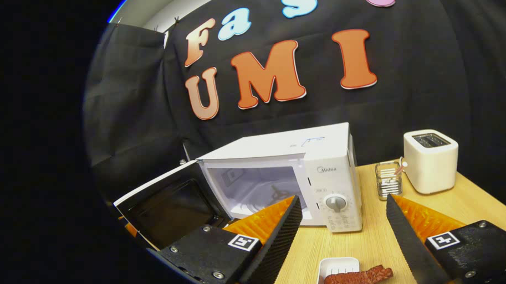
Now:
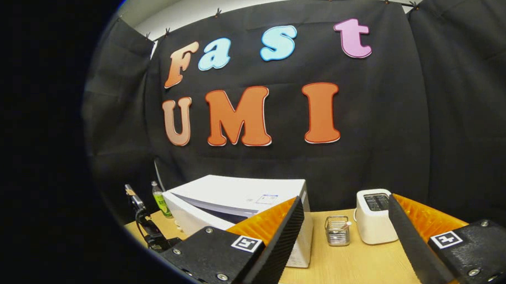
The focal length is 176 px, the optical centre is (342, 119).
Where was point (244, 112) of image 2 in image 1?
[274, 68]
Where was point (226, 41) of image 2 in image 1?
[244, 9]
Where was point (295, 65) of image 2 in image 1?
[320, 17]
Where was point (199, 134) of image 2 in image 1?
[228, 101]
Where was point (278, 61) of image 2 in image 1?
[302, 16]
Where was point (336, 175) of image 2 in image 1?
[377, 123]
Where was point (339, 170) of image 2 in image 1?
[380, 117]
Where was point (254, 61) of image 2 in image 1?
[277, 21]
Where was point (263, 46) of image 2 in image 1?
[284, 6]
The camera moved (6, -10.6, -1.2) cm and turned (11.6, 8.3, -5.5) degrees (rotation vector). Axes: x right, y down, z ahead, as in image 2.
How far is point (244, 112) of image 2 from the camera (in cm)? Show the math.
Same point in image 1: (274, 68)
Lens distortion: too large to triangulate
Depth ≈ 71.2 cm
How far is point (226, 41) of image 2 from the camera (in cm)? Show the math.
Same point in image 1: (244, 9)
Lens distortion: too large to triangulate
Depth ≈ 71.3 cm
